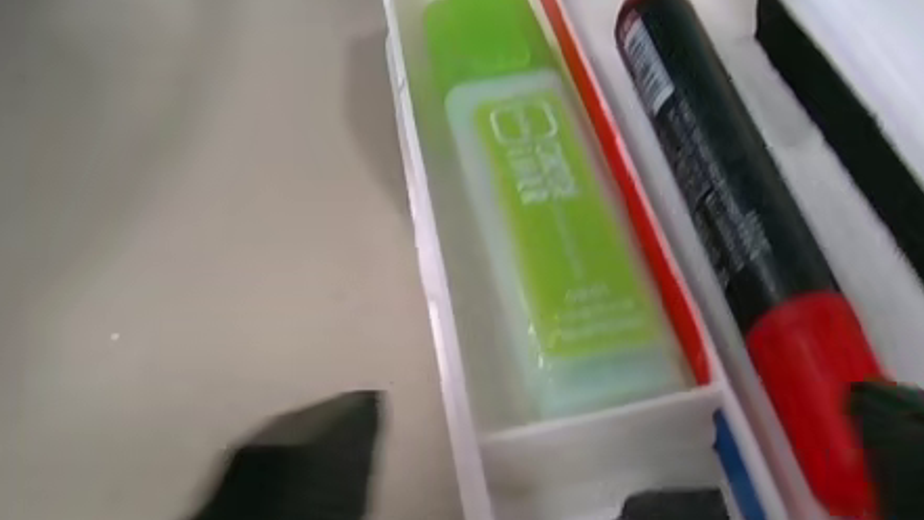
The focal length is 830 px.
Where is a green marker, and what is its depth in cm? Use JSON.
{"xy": [591, 338], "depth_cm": 13.1}
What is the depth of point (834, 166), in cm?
17.1
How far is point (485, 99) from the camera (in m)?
0.163
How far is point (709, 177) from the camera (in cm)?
14.9
